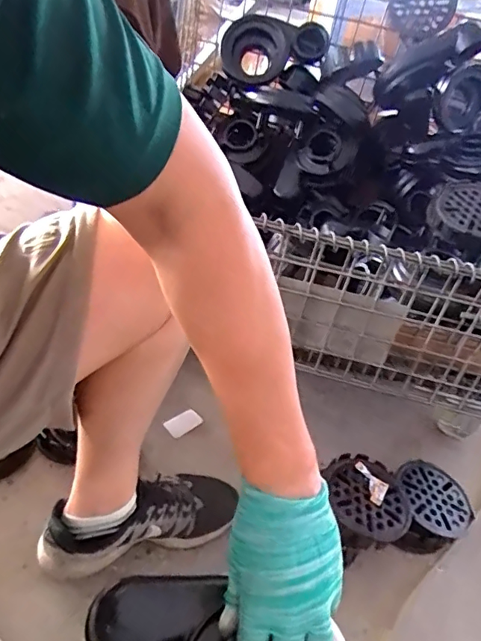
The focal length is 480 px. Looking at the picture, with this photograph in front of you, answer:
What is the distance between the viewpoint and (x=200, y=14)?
1068 millimetres

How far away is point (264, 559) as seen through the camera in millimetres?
380

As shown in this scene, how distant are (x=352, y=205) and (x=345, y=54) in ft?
0.966

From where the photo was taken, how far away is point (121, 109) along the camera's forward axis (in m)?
0.276

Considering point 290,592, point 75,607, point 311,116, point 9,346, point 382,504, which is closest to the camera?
point 290,592

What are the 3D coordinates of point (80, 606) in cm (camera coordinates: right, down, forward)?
(-21.2, 37.8, 64.2)

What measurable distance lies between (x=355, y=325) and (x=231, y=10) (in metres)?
0.763

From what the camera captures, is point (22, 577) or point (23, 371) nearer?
point (23, 371)

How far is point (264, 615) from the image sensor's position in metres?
0.372

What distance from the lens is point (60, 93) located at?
9.92 inches

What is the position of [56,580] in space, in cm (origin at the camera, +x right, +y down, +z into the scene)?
(-25.2, 35.5, 66.3)

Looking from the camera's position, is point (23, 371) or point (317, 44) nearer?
point (23, 371)

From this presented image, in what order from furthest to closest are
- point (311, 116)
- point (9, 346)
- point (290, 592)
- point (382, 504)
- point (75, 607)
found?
point (311, 116)
point (382, 504)
point (75, 607)
point (9, 346)
point (290, 592)

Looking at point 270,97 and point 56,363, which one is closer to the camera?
point 56,363

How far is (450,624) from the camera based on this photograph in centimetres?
69.0

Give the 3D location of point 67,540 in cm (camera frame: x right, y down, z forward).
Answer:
(-22.3, 28.3, 62.4)

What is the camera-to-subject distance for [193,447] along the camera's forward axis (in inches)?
34.37

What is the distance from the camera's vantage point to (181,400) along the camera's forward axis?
0.921 metres

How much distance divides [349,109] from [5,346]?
89.7cm

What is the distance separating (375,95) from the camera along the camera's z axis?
102.8 centimetres

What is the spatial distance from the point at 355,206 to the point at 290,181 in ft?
0.523

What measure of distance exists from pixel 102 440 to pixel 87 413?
3.8 centimetres

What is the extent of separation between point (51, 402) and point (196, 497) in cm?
34.3
